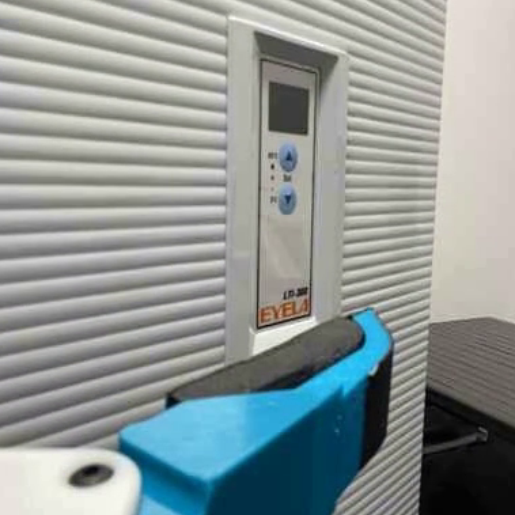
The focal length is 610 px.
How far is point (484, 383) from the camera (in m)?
0.495
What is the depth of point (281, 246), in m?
0.276
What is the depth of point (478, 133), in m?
0.800
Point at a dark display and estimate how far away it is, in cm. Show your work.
Position in the image: (287, 101)
Endpoints: (287, 132), (289, 86)
Apparent span = sqrt((289 - 287)**2 + (132 - 86)**2) = 46 px
True span ~ 2.0 cm
Depth = focal length * true span / apparent span = 610 * 2.0 / 46 = 26.5 cm
